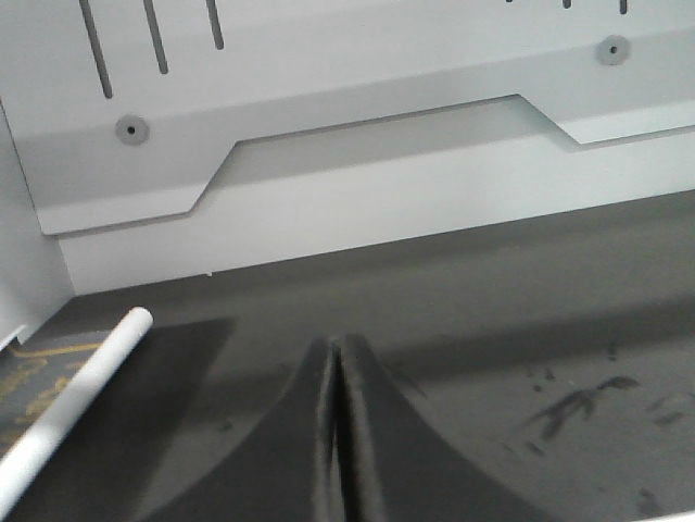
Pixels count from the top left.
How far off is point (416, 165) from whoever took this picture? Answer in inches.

approximately 38.6 in

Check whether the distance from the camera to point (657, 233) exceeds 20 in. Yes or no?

yes

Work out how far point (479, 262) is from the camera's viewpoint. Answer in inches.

approximately 33.3 in

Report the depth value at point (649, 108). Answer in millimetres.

approximately 965 mm

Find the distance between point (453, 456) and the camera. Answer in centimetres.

approximately 7.1 cm

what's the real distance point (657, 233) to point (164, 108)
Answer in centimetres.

approximately 83.0 cm

